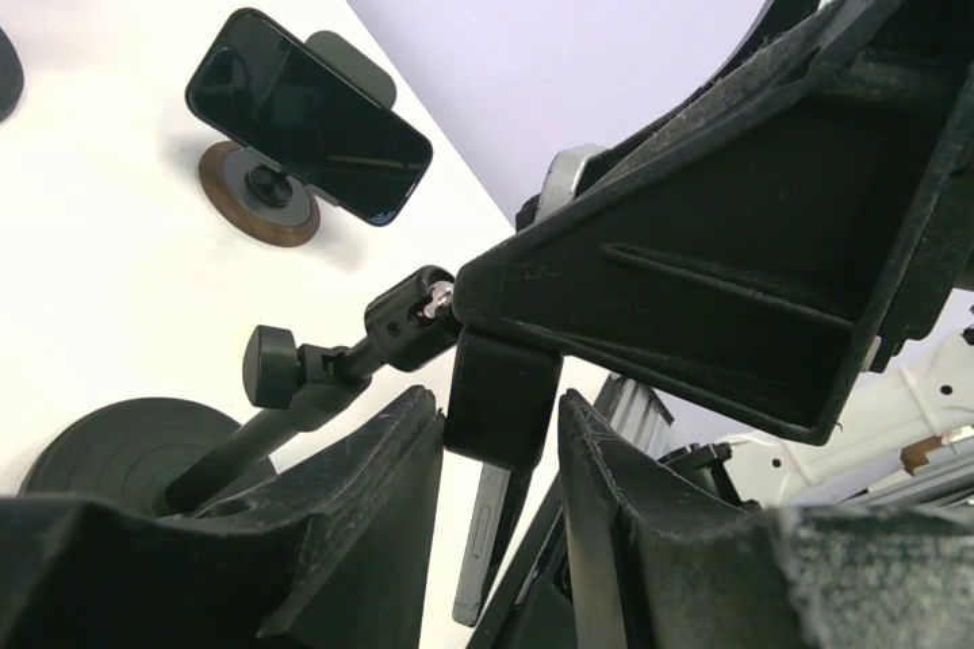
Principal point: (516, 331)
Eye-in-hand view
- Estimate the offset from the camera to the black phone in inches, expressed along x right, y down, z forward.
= (-6.1, -5.8, 14.3)
